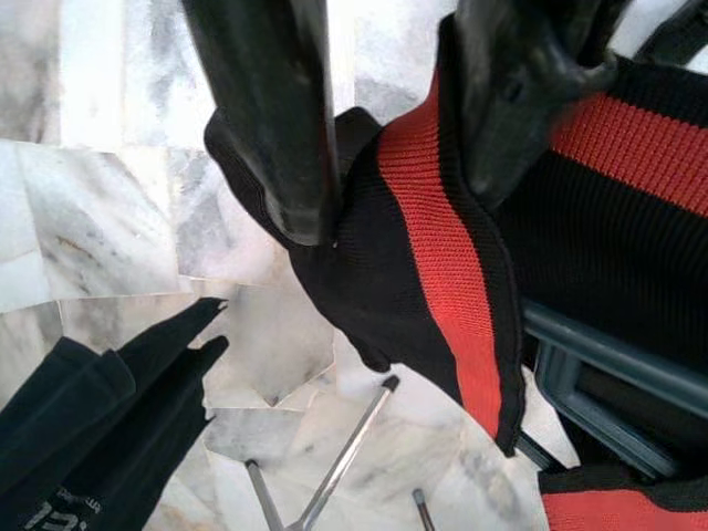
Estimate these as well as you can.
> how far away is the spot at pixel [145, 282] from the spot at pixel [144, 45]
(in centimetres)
46.3 cm
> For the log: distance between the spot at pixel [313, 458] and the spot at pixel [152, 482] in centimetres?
51.1 cm
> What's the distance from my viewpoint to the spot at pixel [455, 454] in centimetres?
102.5 cm
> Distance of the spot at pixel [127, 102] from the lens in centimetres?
80.4 cm
